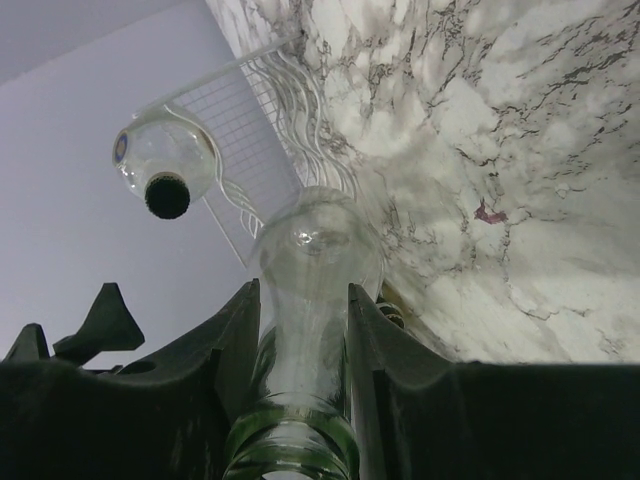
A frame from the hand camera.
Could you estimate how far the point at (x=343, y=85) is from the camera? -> 11.5 in
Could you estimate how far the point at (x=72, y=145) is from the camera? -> 27.5 in
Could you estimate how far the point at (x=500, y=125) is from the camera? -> 6.3 in
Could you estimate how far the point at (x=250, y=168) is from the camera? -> 29.0 in
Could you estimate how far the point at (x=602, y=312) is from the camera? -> 6.2 in
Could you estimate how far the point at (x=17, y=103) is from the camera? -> 27.1 in
